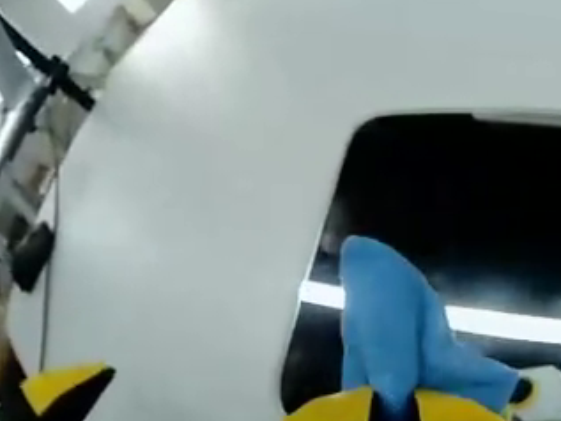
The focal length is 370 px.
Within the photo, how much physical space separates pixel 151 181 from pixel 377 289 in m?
0.249

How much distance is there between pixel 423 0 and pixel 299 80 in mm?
112

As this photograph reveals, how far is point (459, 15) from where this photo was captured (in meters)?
0.207

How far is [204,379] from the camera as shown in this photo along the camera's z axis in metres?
0.187

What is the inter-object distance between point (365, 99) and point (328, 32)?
0.099 m

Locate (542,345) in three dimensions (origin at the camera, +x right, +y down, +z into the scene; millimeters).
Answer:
(89, 48, 100)

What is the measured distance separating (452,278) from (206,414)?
0.472 ft

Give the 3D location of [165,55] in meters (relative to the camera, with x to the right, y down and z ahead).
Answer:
(-0.170, -0.210, 0.474)

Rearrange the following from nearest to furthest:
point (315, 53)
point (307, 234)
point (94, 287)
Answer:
point (307, 234)
point (315, 53)
point (94, 287)

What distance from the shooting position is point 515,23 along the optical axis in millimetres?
178

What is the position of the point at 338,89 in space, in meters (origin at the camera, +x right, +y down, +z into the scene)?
(0.035, -0.079, 0.231)

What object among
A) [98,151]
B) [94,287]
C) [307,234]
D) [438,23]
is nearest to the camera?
[307,234]

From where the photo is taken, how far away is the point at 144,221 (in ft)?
0.950

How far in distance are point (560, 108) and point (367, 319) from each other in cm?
13.8

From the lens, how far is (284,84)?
0.881 feet

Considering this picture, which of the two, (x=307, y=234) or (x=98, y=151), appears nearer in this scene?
(x=307, y=234)

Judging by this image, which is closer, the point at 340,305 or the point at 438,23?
the point at 340,305

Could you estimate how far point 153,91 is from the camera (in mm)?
424

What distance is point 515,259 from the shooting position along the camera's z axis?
0.394ft

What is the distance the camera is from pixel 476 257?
5.11 inches

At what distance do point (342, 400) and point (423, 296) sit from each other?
0.151ft

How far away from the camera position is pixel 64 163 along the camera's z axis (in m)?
0.539

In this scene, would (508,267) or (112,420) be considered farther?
(112,420)
